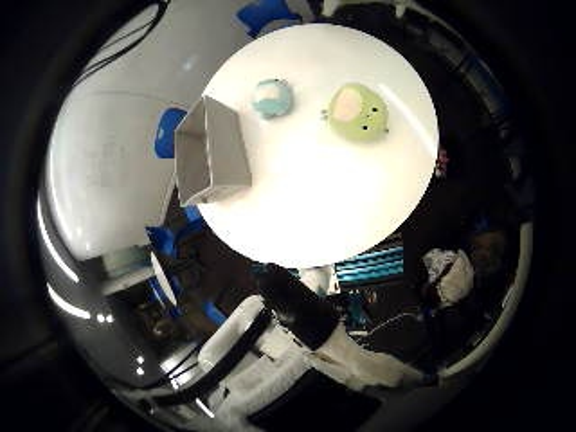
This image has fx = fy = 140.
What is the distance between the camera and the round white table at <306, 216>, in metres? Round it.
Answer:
0.39 m.
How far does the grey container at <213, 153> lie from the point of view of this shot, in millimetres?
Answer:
317 mm.
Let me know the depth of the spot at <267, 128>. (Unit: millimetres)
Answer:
403 mm.
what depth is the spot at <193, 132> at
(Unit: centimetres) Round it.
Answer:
46 cm.
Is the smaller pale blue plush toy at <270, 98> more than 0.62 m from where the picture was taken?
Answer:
No.
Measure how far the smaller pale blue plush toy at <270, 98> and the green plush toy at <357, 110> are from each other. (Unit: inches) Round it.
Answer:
9 in.
